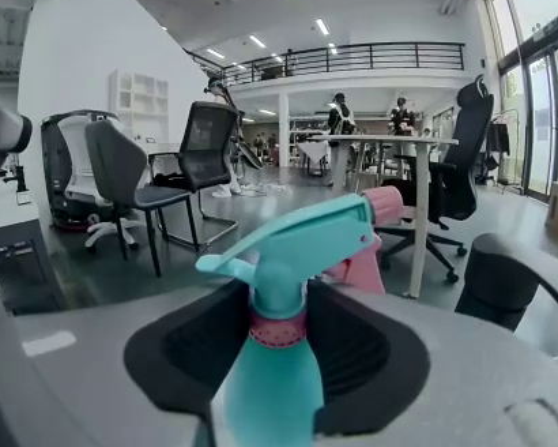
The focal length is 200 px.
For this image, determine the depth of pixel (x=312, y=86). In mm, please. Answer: It's roughly 4669 mm from the lens.
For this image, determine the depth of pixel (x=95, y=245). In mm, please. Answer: It's roughly 1220 mm from the lens.
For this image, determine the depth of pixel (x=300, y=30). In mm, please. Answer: It's roughly 4917 mm from the lens.
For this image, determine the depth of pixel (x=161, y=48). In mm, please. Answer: It's roughly 2506 mm from the lens.
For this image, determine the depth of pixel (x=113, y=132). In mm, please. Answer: It's roughly 662 mm from the lens.
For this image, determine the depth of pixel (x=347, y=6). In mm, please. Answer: It's roughly 3661 mm from the lens.
